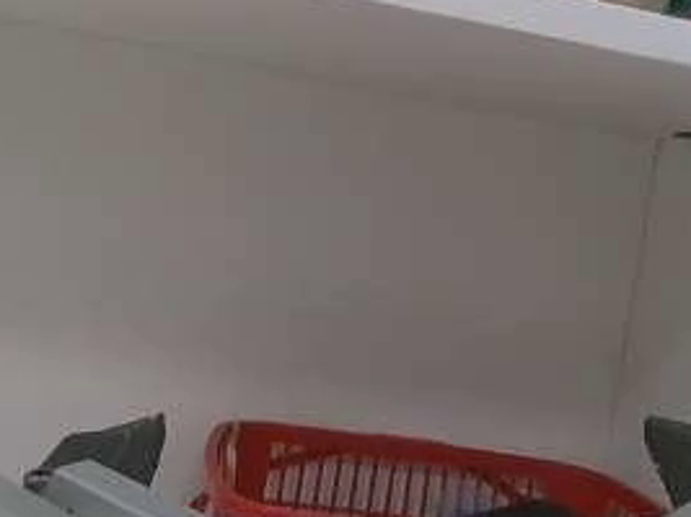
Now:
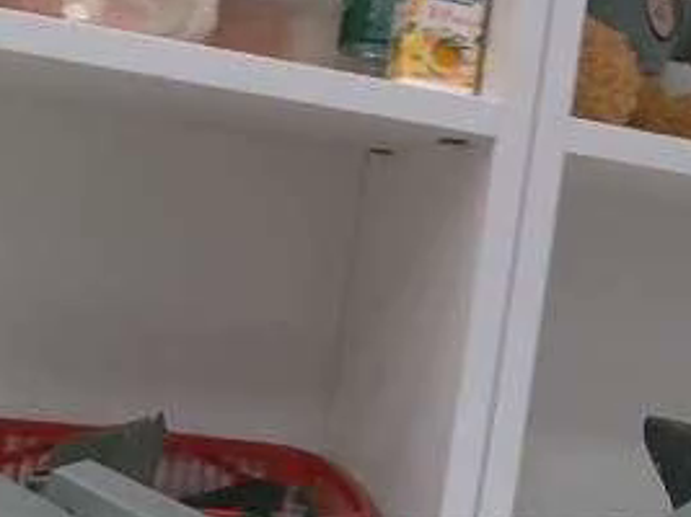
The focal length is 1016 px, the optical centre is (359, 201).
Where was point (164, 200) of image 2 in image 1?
[439, 187]
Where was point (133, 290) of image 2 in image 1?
[404, 286]
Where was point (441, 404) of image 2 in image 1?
out of view
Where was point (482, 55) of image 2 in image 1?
out of view
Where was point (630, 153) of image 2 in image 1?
out of view
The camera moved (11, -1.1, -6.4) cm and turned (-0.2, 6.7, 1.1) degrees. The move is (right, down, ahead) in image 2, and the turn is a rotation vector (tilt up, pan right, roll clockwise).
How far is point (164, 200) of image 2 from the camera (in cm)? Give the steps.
Same point in image 1: (439, 187)
Lens distortion: small
With the camera's turn undone = (439, 187) rotated by (0.2, -6.7, -1.1) degrees = (320, 183)
Parallax in x = 320 - 164 = 156 px
Pixels from centre = 320 - 359 = -39 px
Depth = (focal length * move right - pixels from centre * move ahead) / parallax = (1016 * 11 - (-39) * (-6.4)) / 156 = (11176 - 249.6) / 156 = 10926.4 / 156 = 70.0 cm
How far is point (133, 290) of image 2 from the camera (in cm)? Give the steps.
Same point in image 1: (404, 286)
Lens distortion: small
With the camera's turn undone = (404, 286) rotated by (0.2, -6.7, -1.1) degrees = (287, 283)
Parallax in x = 287 - 133 = 154 px
Pixels from centre = 287 - 359 = -72 px
Depth = (focal length * move right - pixels from centre * move ahead) / parallax = (1016 * 11 - (-72) * (-6.4)) / 154 = (11176 - 460.8) / 154 = 10715.2 / 154 = 69.6 cm
